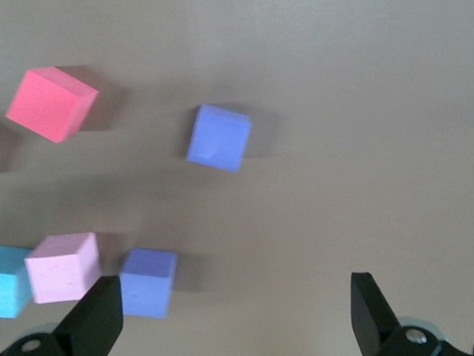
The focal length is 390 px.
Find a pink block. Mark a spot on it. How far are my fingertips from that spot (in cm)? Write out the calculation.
Where the fingertips would meet: at (236, 281), depth ≈ 16.4 cm
Pink block: at (51, 105), depth ≈ 41.9 cm
Ahead = object depth - fingertip depth = 41.9 - 16.4 = 25.5 cm
Right of the fingertips ≈ -21.8 cm
Down from the fingertips ≈ -9.7 cm
Distance = √(ahead² + right² + down²) = √(25.5² + (-21.8)² + (-9.7)²) = 34.9 cm
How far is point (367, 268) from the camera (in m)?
0.567
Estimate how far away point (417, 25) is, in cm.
49.1
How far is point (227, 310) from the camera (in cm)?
56.6
